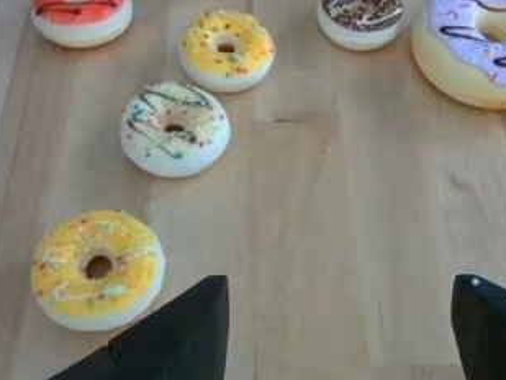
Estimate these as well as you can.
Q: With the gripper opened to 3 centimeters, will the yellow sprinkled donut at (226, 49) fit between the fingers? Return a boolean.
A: false
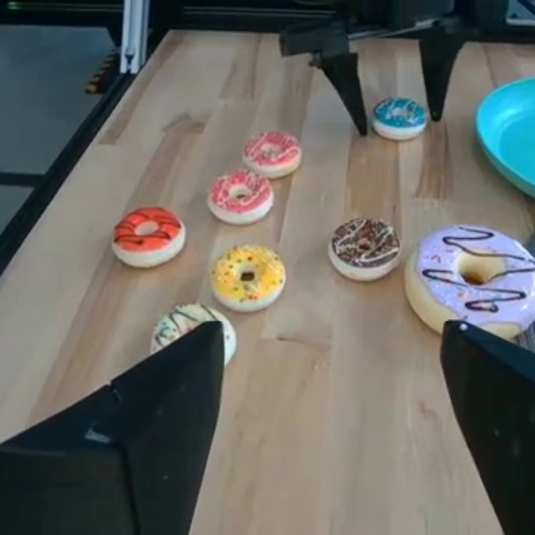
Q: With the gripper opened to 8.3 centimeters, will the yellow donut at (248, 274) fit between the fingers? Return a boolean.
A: true
